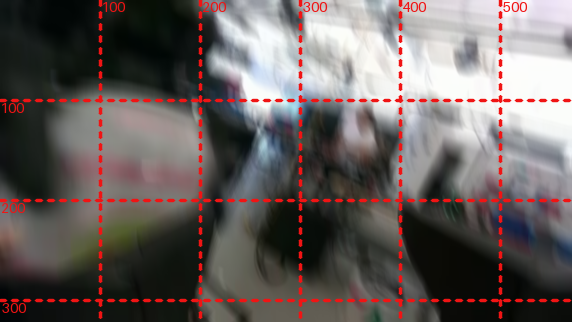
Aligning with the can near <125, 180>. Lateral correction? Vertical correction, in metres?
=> 0.068 left and 0.013 up
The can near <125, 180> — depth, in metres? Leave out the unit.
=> 0.104
